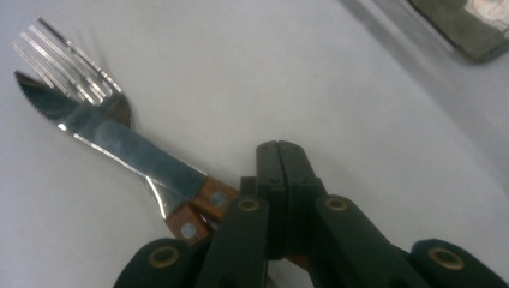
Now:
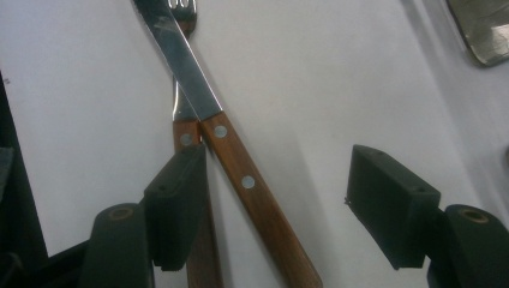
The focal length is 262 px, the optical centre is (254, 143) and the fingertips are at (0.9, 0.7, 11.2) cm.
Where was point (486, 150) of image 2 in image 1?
out of view
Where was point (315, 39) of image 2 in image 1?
[271, 91]
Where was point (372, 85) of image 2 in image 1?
[356, 126]
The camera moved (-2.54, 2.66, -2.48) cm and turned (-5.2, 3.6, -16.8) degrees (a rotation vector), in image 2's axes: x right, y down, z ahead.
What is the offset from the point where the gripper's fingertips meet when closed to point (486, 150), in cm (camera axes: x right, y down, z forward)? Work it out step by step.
Match in image 1: out of view, so can't triangulate
Estimated depth ~ 14.3 cm
Right of the camera = (x - centre x) * depth / focal length = (486 - 254) * 14.3 / 262 = 12.7 cm
Down from the camera = (y - centre y) * depth / focal length = (150 - 143) * 14.3 / 262 = 0.4 cm
Offset = (right, down, depth) - fingertips = (12.7, 0.4, 14.3) - (0.9, 0.7, 11.2) = (11.8, -0.3, 3.1) cm
Between the fingers? no
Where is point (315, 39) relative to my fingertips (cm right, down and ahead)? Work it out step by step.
Match in image 1: (271, 91)
Lens distortion: small
With the camera's turn undone = (271, 91) rotated by (5.2, -3.6, 16.8) degrees = (273, 71)
Parallax in x = 273 - 315 = -42 px
Pixels from centre = 273 - 254 = 19 px
Depth = (focal length * move right - pixels from centre * move ahead) / parallax = (262 * (-2.54) - 19 * (-2.48)) / (-42) = (-665.48 - (-47.12)) / (-42) = -618.36 / (-42) = 14.7 cm
Right of the camera = (x - centre x) * depth / focal length = (315 - 254) * 14.7 / 262 = 3.4 cm
Down from the camera = (y - centre y) * depth / focal length = (39 - 143) * 14.7 / 262 = -5.8 cm
Offset = (right, down, depth) - fingertips = (3.4, -5.8, 14.7) - (0.9, 0.7, 11.2) = (2.5, -6.5, 3.5) cm
Between the fingers? no
